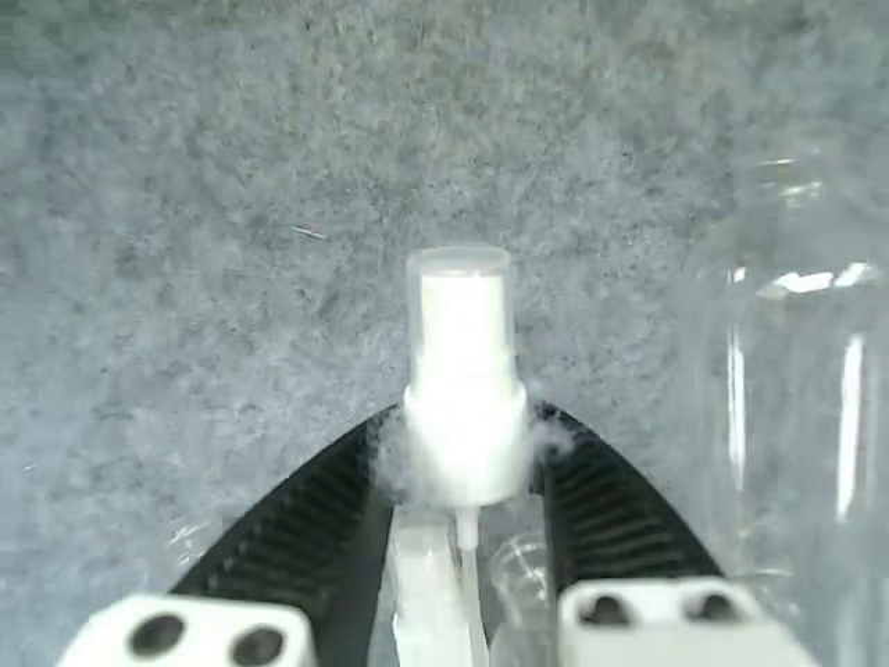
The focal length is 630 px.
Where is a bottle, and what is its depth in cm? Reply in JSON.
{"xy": [785, 295], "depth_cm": 14.7}
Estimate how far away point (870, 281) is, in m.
0.146
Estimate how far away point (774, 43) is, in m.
0.135
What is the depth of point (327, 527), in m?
0.099
